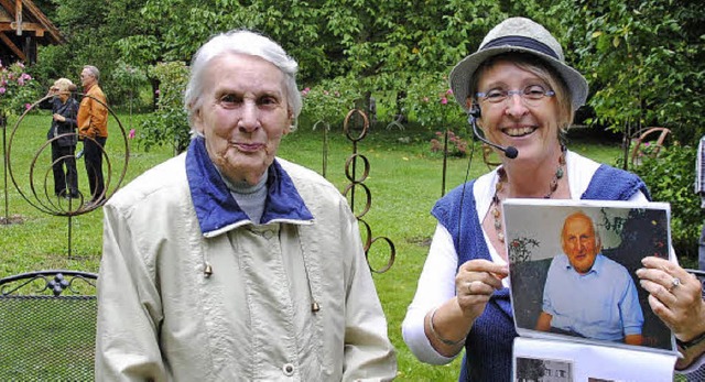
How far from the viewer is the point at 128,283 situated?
1854 mm

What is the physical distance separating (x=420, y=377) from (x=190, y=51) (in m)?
12.3

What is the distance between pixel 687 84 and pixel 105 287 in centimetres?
538

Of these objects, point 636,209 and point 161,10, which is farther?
point 161,10

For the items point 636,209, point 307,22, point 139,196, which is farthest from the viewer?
point 307,22

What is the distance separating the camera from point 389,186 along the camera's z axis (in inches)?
469

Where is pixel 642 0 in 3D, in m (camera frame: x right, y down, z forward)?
(2.22, -1.46, 6.18)

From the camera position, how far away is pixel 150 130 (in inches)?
364

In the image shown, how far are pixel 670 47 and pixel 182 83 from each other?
4935mm

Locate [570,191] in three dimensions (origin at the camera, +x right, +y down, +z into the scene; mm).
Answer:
(547, 0, 2027)

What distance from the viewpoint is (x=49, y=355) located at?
2.85 metres

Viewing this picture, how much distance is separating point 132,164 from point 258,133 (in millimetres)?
11875

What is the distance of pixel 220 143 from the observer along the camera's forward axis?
1.99m

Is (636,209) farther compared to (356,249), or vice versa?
(356,249)

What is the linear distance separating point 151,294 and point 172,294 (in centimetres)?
5

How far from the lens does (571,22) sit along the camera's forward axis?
7.06 m

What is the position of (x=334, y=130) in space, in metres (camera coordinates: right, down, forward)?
(-0.41, -1.37, 18.22)

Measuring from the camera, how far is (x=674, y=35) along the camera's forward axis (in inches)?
244

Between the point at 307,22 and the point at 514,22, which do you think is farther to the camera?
the point at 307,22

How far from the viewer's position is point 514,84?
1.98 meters

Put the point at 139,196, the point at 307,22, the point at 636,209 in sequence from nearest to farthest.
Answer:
the point at 636,209
the point at 139,196
the point at 307,22

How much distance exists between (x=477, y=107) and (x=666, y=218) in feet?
2.03

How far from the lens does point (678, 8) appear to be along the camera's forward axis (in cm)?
609
